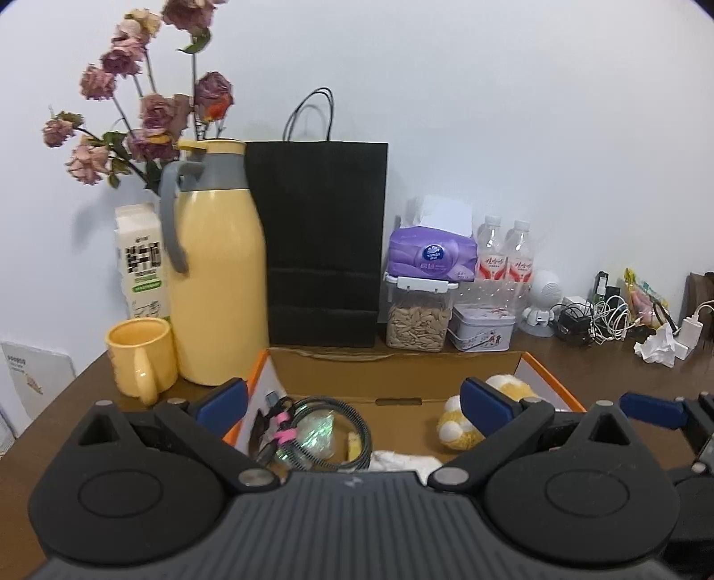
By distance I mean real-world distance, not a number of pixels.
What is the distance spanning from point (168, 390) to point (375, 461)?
0.933 ft

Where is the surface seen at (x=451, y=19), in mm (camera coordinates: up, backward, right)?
(558, -471, 194)

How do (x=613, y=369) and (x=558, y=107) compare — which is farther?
(x=558, y=107)

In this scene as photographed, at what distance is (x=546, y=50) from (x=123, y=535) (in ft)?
2.843

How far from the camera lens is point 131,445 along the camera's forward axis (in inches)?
2.45

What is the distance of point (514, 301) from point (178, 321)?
0.596 meters

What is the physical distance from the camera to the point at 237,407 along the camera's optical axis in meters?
0.121

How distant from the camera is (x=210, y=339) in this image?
38.4 centimetres

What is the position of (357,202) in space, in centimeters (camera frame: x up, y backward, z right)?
(14.3, -48.2, 0.4)

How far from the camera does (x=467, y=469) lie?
0.061 metres

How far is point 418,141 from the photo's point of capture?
0.560 meters

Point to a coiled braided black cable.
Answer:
(321, 424)

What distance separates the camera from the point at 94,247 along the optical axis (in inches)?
22.93

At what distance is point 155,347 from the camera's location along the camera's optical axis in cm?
35.2

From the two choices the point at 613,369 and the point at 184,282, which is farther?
the point at 613,369

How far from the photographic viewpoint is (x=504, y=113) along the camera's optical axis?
0.542 meters

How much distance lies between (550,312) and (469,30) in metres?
0.619

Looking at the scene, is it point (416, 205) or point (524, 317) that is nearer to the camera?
point (416, 205)
